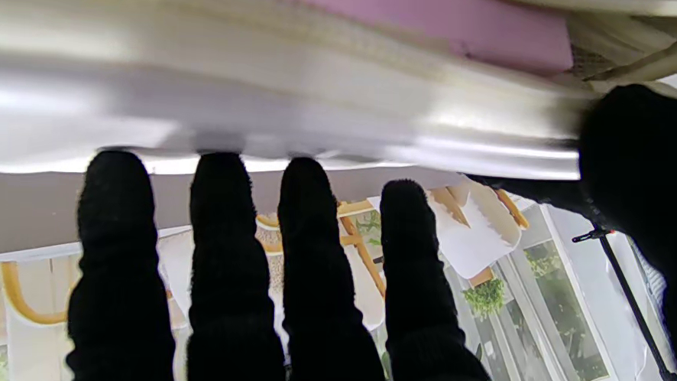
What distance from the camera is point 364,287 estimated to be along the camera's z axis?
0.74 m

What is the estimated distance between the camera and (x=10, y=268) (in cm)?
46.6

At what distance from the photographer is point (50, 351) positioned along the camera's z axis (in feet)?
1.61

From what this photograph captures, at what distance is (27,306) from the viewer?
1.572 feet

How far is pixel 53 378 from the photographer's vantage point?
19.20 inches

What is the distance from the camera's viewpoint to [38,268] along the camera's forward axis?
0.49m
